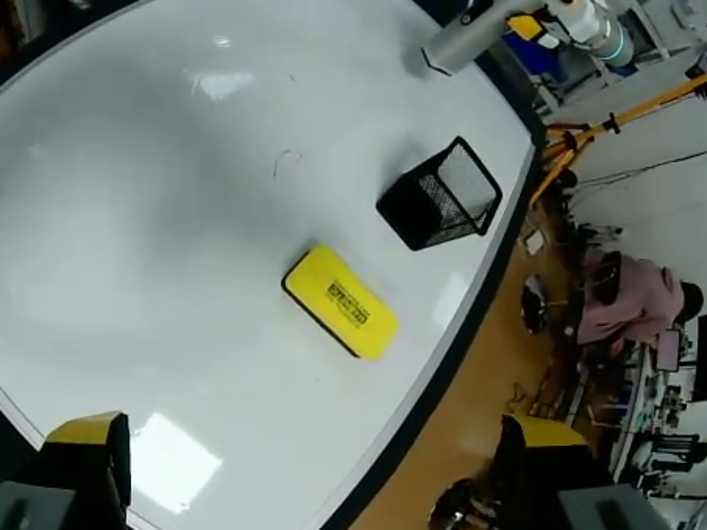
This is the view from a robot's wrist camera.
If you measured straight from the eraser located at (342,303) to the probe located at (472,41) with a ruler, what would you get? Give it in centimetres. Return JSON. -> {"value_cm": 34.4}
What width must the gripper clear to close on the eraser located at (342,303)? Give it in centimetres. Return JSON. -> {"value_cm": 5.4}
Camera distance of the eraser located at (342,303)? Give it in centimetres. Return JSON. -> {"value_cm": 28.3}
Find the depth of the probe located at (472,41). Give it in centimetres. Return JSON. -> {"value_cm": 28.2}
